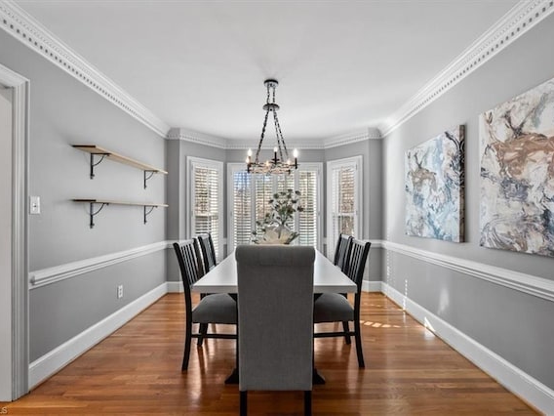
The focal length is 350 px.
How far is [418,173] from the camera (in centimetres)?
383

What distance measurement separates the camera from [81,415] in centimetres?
211

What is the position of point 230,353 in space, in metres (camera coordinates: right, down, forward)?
(-0.41, 1.28, 3.05)

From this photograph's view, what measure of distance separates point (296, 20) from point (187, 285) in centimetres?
206

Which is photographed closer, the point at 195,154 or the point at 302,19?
the point at 302,19

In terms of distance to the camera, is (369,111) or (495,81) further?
(369,111)

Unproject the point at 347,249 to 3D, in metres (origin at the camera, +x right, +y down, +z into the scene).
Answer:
(0.72, 0.42, 3.49)

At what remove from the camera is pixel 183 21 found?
2.35 meters

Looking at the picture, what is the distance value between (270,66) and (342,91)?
3.28 ft

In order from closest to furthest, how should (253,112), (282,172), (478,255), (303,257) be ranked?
(303,257) → (478,255) → (282,172) → (253,112)

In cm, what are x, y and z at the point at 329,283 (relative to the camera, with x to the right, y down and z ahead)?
(33, 48, 217)

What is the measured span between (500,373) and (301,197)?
4063 mm

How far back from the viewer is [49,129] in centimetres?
262

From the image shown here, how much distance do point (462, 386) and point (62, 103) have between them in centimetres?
372

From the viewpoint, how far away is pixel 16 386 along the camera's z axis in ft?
7.48

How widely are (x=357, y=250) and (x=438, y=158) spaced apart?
1.25 meters

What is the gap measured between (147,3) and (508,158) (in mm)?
2569

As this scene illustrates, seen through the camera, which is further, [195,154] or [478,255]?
[195,154]

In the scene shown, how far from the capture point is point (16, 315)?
227cm

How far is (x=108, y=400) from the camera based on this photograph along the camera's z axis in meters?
2.27

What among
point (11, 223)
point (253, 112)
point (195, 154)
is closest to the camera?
point (11, 223)

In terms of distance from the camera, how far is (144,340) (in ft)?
10.9

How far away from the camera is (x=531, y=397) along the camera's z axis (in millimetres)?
2175
